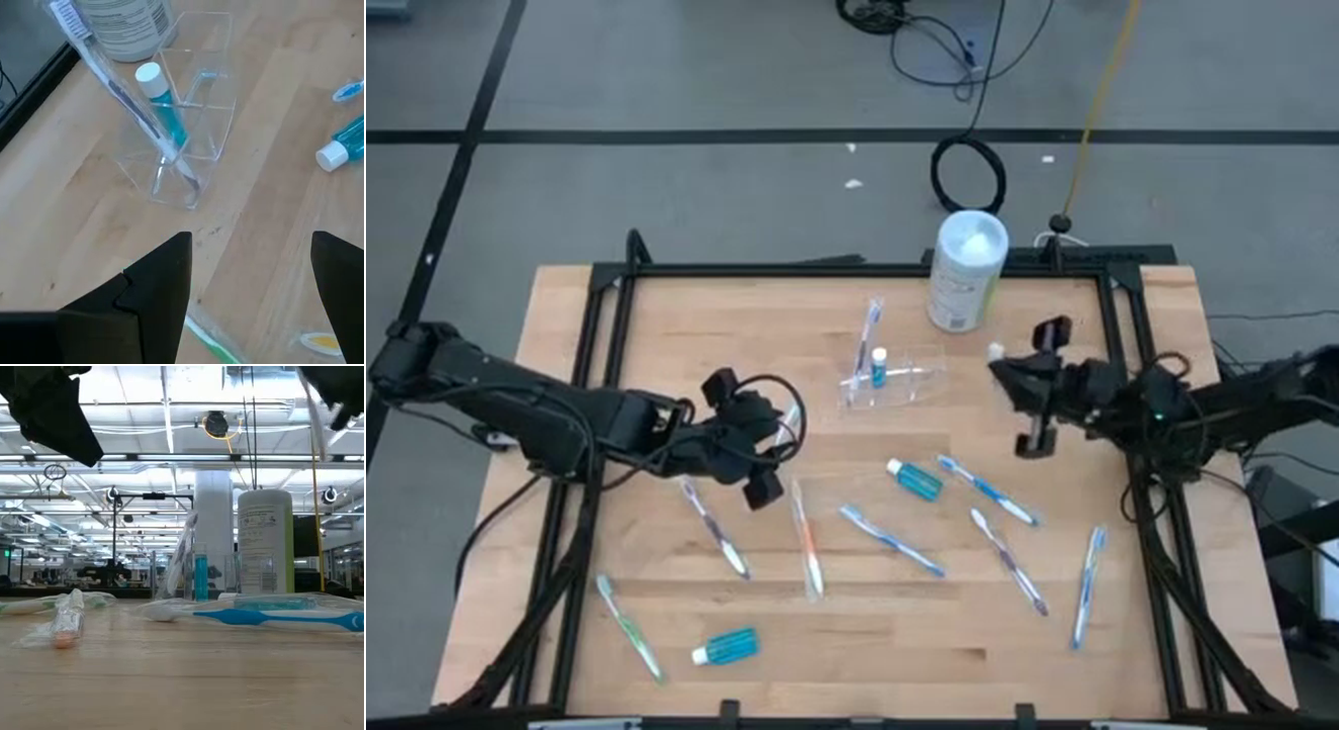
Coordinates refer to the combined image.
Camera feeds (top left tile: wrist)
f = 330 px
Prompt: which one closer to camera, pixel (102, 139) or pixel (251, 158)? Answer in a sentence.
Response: It looks like pixel (251, 158) is nearer.

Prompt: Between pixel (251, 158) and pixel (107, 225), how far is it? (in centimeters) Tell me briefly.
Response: 15.5 cm or so.

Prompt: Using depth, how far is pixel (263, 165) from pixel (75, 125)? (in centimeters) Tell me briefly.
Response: Around 23.0 cm, point to point.

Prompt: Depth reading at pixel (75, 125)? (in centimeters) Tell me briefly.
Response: Maybe 40.6 cm.

